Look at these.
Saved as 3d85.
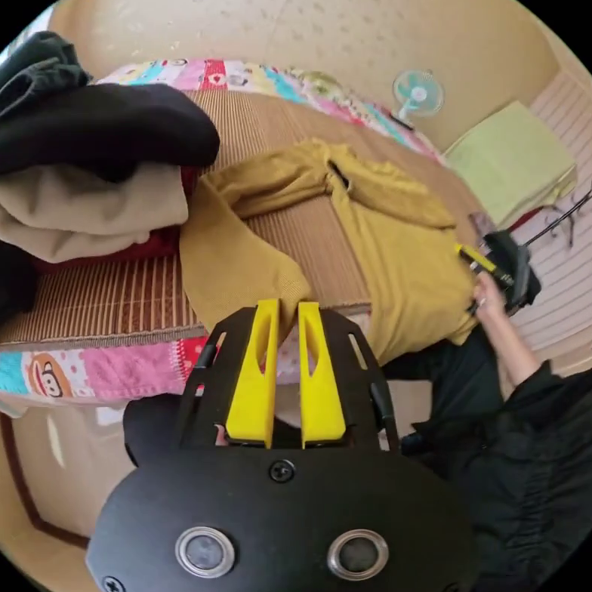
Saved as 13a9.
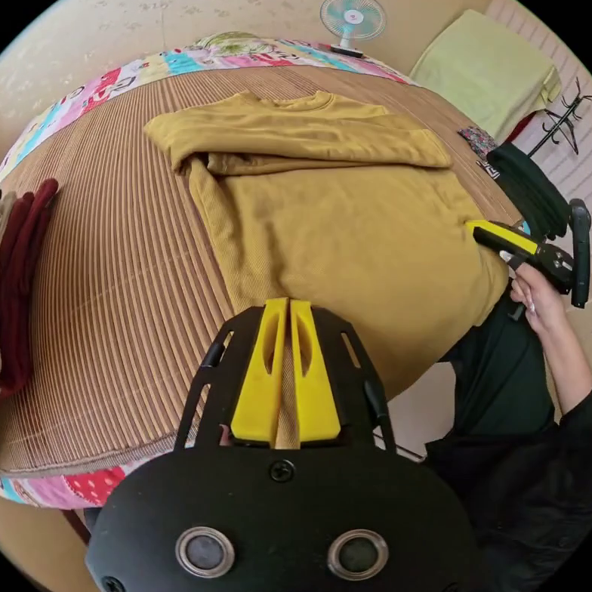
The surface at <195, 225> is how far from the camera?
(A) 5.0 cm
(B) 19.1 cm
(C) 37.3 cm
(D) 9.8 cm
B
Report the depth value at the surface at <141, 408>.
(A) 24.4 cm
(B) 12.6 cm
B
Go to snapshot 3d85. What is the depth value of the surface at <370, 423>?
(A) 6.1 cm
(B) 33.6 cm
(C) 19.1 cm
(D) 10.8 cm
A
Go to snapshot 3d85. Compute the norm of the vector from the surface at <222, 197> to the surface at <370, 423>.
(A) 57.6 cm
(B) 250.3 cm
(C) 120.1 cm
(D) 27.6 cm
D
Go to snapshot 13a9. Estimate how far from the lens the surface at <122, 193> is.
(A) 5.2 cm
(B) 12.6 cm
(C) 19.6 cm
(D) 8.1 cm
C
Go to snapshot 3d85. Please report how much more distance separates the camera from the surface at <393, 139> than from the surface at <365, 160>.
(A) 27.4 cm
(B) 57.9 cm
A
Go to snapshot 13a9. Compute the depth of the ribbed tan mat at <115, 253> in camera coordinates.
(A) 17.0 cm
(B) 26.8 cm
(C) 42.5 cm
A
